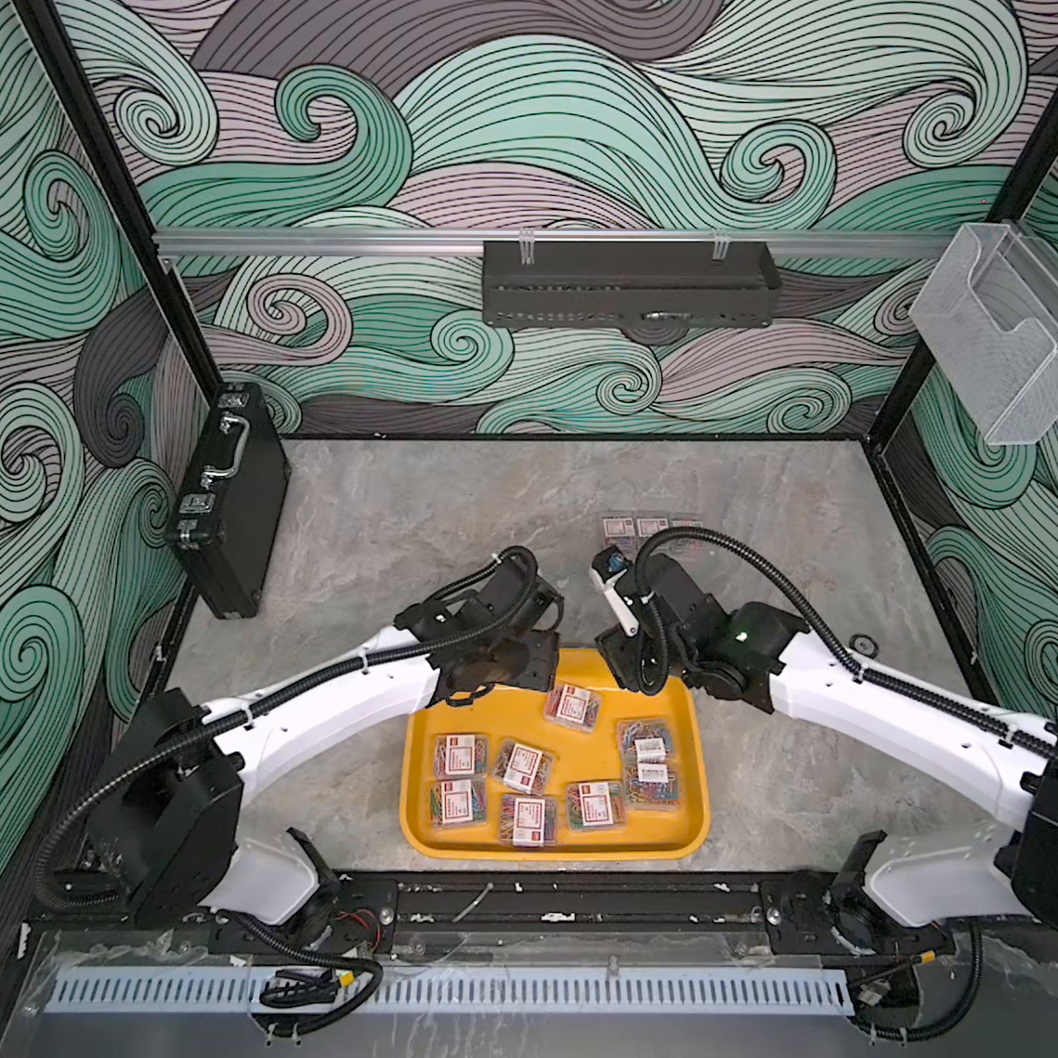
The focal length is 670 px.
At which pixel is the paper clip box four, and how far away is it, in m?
(458, 757), 0.840 m
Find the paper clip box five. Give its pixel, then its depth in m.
(520, 766), 0.830 m
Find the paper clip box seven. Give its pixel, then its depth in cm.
(527, 821), 78.8 cm
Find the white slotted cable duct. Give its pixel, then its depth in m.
(443, 992), 0.707 m
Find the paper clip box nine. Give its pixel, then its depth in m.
(641, 740), 0.855 m
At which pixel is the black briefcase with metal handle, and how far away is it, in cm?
(224, 526), 86.6 cm
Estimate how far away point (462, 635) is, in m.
0.590
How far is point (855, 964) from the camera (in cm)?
72.5
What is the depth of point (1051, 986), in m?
0.706
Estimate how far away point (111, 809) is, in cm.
44.6
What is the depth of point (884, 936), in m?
0.653
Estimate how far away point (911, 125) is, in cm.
86.5
